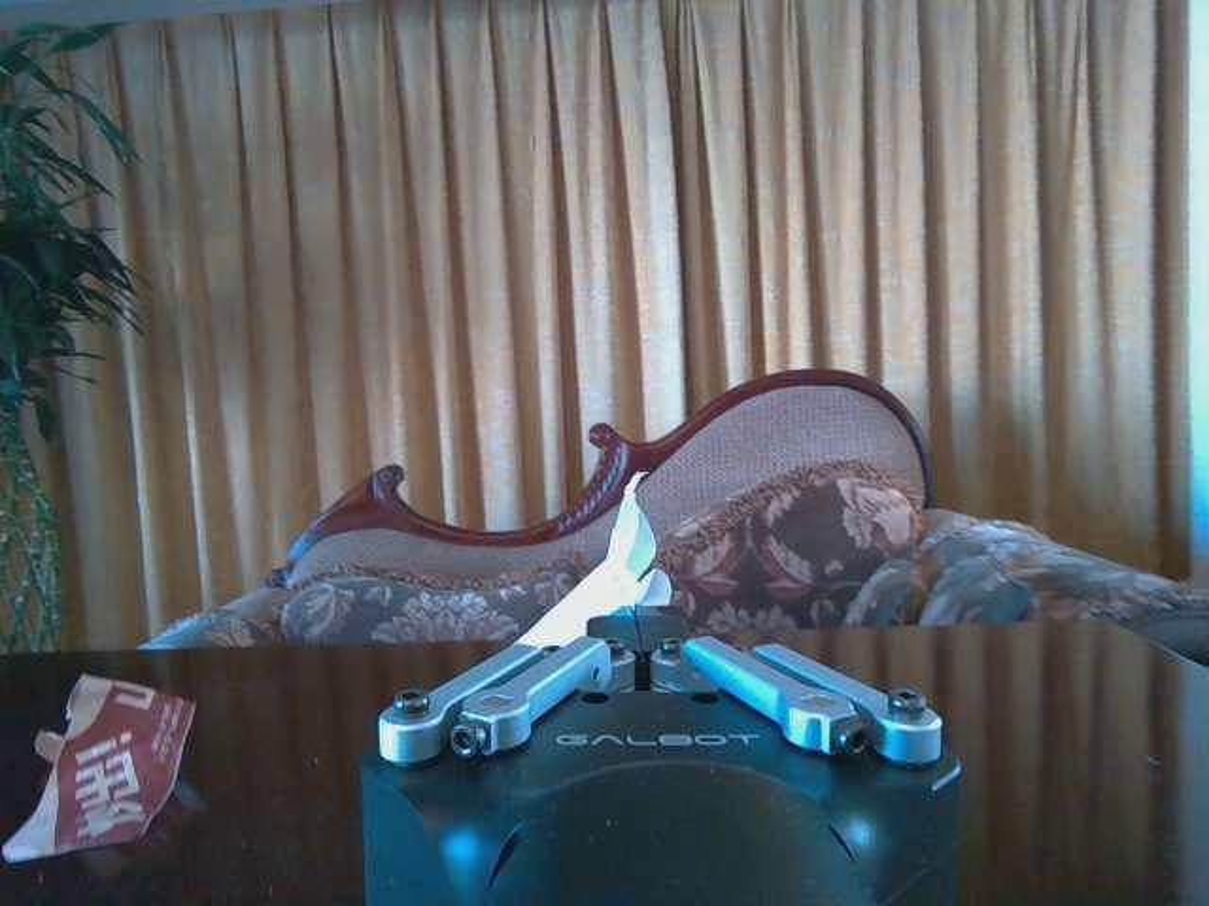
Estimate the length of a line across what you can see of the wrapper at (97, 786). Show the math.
Real span ≈ 10.3 cm
Endpoints: (77, 850), (132, 684)
Span in pixels = √((132 - 77)² + (850 - 684)²) = 175 px
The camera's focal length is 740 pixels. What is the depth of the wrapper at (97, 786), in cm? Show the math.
Depth = focal length · real span / span in pixels = 740 · 10.3 / 175 = 43.6 cm
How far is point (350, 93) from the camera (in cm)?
238.6
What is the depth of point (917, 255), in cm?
233.6
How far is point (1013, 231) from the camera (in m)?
2.320
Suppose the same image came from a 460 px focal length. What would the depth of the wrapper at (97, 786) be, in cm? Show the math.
Depth = focal length · real span / span in pixels = 460 · 10.3 / 175 = 27.1 cm
